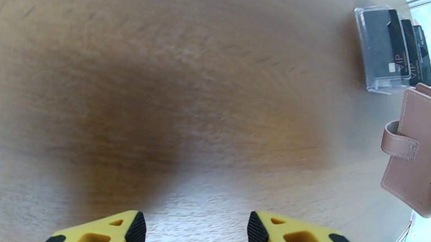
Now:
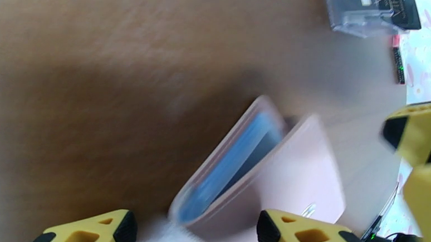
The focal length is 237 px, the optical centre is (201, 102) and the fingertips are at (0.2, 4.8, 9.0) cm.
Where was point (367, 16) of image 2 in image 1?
[392, 80]
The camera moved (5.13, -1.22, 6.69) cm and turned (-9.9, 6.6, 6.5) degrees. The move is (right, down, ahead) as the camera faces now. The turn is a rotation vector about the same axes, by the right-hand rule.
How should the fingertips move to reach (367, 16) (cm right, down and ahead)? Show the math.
In image 1: (392, 80)
Lens distortion: too large to triangulate
Estimated depth ≈ 15.0 cm
Right of the camera ≈ 14.3 cm
Down from the camera ≈ -7.3 cm
From the fingertips = (right, down, depth) − fingertips = (14.3, -7.3, 15.0) − (0.2, 4.8, 9.0) = (14.1, -12.1, 6.0) cm
Between the fingers? no
